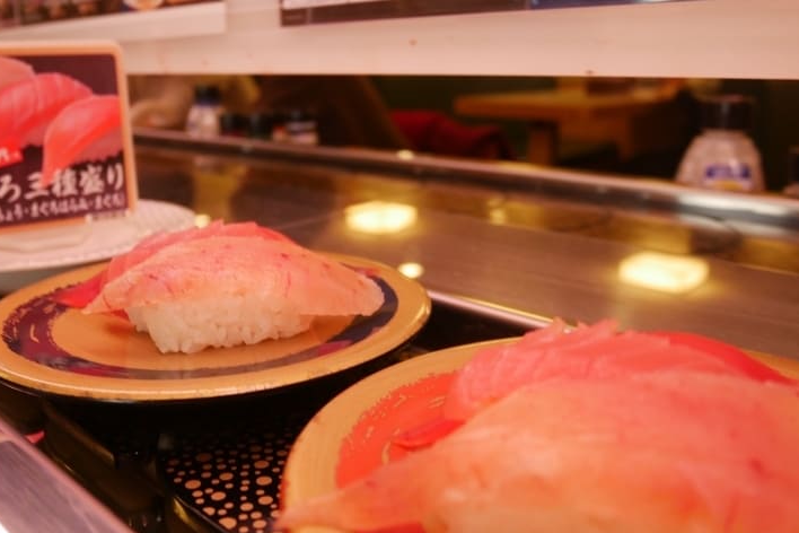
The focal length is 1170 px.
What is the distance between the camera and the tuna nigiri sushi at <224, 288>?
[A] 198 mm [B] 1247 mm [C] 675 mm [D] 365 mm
D
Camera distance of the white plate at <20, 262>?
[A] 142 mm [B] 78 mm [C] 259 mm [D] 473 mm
D
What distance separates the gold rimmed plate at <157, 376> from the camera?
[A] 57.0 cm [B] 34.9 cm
B
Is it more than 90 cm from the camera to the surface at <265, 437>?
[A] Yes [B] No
B
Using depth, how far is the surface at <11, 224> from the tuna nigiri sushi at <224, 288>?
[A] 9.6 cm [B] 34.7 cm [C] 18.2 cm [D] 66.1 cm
C
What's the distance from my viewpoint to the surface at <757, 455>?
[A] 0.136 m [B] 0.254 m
B
